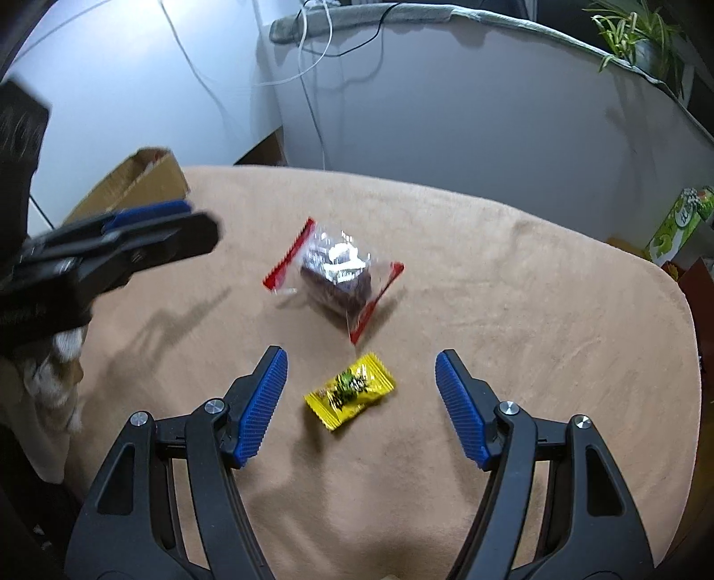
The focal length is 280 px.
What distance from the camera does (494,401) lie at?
3.01 inches

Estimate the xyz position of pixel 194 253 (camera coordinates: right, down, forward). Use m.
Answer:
(-0.072, -0.012, 0.104)

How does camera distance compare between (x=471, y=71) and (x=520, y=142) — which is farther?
(x=520, y=142)

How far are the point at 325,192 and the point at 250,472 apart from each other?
23.3 cm

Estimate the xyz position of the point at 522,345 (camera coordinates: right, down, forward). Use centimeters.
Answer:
(10.3, 4.0, 14.9)

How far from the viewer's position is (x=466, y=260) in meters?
0.189

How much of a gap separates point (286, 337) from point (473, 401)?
0.124 metres

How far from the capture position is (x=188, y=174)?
12.59 inches

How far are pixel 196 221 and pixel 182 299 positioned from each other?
5.06 inches

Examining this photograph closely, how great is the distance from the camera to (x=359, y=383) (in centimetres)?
14.1

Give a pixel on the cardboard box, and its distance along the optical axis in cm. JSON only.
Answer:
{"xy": [133, 185], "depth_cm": 21.1}

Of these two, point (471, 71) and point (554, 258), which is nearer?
point (554, 258)

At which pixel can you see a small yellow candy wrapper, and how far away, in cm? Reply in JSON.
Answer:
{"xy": [350, 390], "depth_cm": 13.9}

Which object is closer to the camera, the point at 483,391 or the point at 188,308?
the point at 483,391

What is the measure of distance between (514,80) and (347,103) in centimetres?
39.0

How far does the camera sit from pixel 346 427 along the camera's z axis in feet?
0.443

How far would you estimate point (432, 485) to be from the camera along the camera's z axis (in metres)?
0.111

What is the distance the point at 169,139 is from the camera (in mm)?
392

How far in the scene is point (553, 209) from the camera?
541 millimetres
